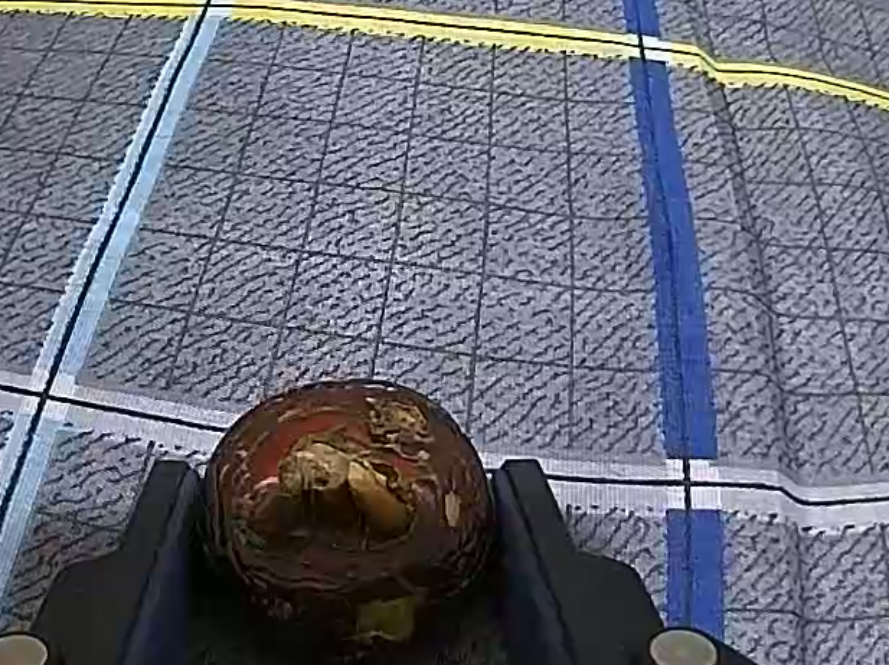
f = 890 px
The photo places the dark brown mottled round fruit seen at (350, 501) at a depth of 9.9 centimetres.
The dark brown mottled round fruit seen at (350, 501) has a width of 3.5 centimetres.
